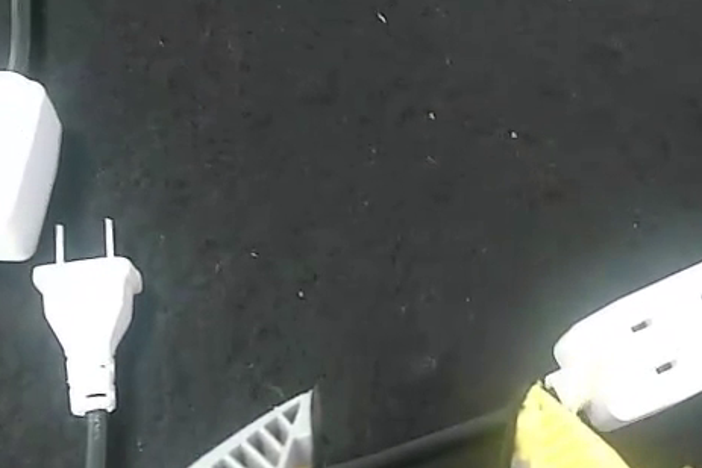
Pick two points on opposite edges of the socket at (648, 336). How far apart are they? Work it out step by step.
Real span ~ 3.0 cm
Edges: (628, 294), (680, 402)
Apparent span = sqrt((680 - 628)**2 + (402 - 294)**2) = 120 px
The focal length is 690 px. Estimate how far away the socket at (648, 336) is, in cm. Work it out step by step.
Distance from the camera = focal length * real span / apparent span = 690 * 3.0 / 120 = 17.2 cm
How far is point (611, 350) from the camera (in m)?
0.177
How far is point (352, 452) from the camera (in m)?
0.179
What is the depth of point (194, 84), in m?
0.230
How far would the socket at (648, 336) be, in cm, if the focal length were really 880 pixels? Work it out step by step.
Distance from the camera = focal length * real span / apparent span = 880 * 3.0 / 120 = 22.0 cm
